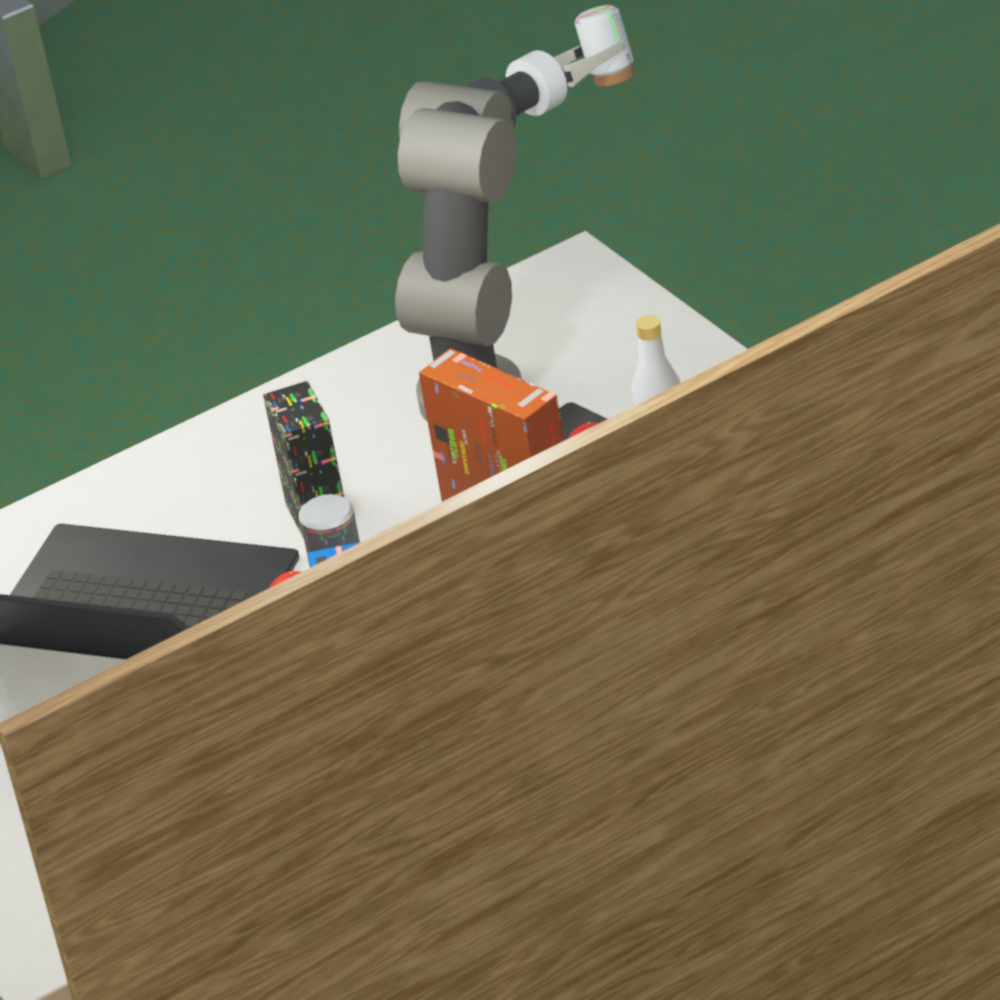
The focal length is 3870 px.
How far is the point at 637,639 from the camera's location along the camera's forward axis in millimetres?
4040

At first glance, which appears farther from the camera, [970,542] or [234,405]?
[234,405]

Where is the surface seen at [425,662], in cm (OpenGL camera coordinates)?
(-7.5, -16.3, -388.5)

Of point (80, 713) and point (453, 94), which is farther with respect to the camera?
point (453, 94)

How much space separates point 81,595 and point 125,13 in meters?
3.163

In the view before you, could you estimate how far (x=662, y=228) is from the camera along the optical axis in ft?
22.394

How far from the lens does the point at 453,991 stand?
13.569 feet

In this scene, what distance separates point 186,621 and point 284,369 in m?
2.016

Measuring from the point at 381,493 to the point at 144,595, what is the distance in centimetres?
33.3

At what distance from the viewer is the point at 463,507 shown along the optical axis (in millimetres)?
3815

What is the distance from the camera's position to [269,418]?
15.526 feet

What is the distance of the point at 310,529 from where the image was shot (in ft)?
15.078

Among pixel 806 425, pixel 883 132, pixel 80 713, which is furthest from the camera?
pixel 883 132

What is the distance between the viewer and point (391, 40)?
7465mm

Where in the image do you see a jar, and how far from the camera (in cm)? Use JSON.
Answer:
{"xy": [602, 36], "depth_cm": 510.0}

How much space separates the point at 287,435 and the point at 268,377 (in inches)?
77.64

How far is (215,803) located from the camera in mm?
3816

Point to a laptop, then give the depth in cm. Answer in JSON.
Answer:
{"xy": [132, 582], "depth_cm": 473.1}

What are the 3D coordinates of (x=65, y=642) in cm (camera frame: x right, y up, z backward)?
(-51.8, -17.0, -461.4)
